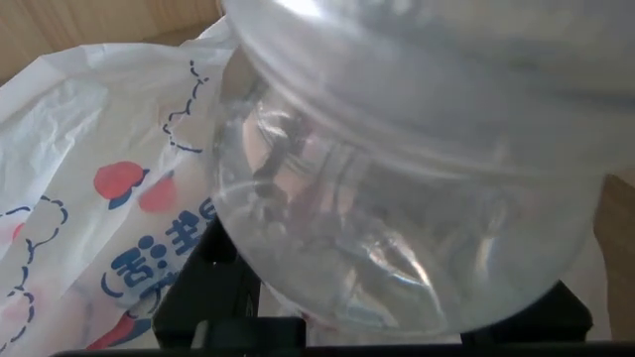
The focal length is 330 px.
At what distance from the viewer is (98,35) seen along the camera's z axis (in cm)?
38.0

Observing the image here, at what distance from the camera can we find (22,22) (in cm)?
34.1

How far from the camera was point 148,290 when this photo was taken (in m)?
0.179

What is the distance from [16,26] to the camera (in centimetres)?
34.0

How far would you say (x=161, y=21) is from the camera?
0.402 m

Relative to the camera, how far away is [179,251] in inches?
7.33

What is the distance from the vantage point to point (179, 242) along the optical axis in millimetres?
187

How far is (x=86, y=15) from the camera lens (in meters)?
0.362

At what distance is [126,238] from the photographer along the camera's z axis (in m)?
0.175
